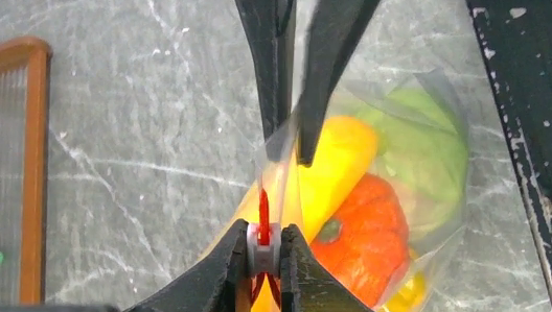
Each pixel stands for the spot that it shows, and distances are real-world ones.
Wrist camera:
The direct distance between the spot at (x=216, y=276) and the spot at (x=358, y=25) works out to 0.08 meters.
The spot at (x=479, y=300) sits 0.34 meters from the camera.
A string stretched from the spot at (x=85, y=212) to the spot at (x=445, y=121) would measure 0.38 meters.
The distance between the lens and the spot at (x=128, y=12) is 0.54 meters.
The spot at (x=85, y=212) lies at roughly 0.49 meters from the camera.
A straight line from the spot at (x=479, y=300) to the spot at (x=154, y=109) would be 0.36 meters long.
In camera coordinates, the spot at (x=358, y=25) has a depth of 0.13 meters.
